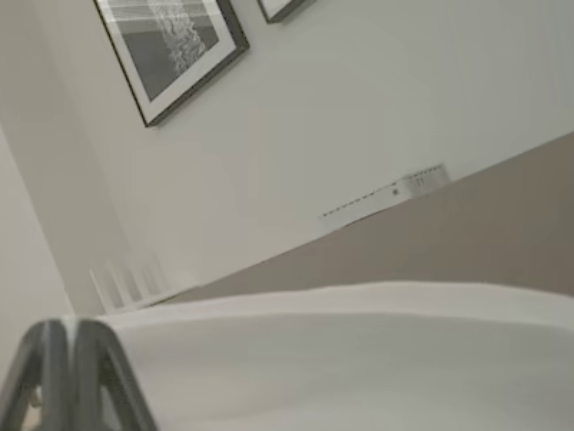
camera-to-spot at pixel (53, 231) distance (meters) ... 1.9
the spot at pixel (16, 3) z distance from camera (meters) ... 2.1
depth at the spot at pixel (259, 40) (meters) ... 1.6
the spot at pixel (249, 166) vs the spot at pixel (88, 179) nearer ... spot at pixel (249, 166)
